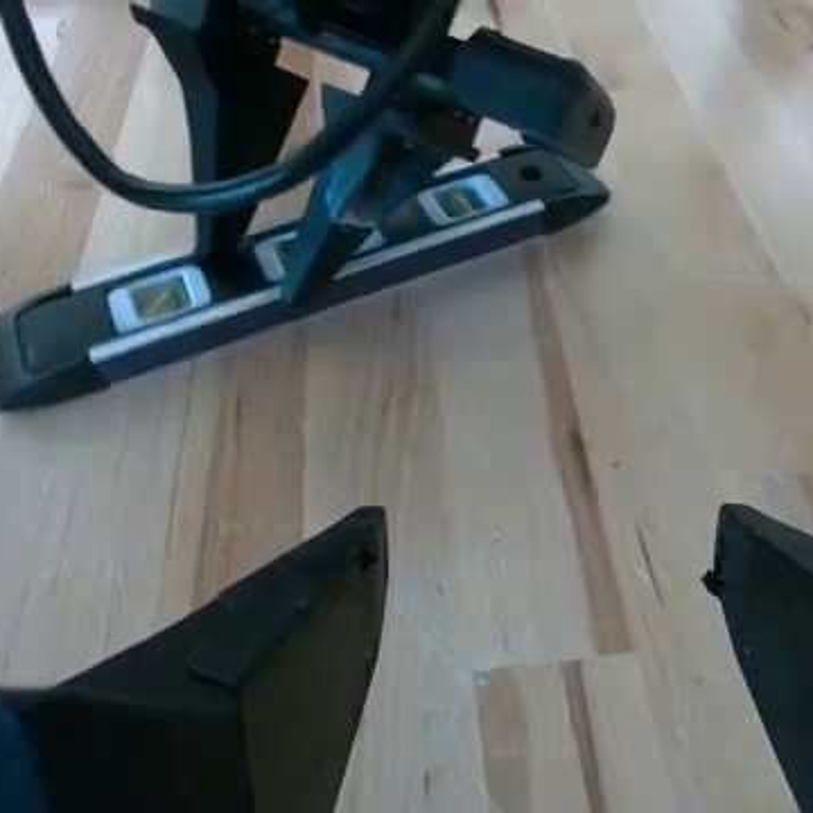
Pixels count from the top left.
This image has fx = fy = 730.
### What two moves in the plane at right angles to the fingers would put the TCP in line with the black-and-silver bar at (x=127, y=317)?
Left 13.4 cm / up 0.2 cm.

### How far is the black-and-silver bar at (x=127, y=317) from where the picture was taken?
24.4 cm.

